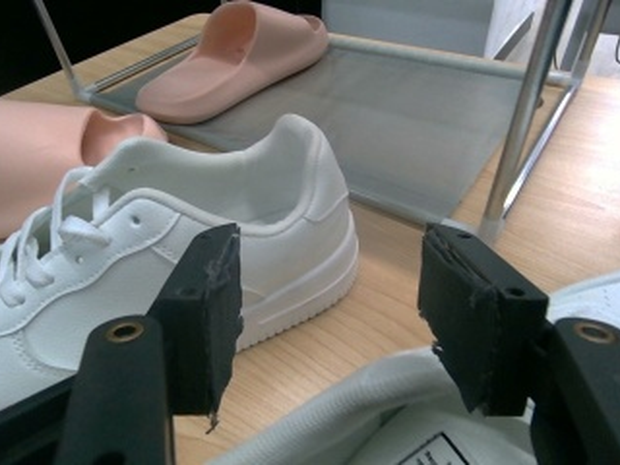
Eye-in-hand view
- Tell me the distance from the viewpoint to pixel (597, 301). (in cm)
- About 17.4 centimetres
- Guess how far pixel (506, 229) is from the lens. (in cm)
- About 29.1 centimetres
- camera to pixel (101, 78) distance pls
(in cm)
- About 53.4 centimetres
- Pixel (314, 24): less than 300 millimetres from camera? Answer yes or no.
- No
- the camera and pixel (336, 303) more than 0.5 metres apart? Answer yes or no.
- No
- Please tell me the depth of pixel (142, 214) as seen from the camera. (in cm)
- About 17.6 centimetres
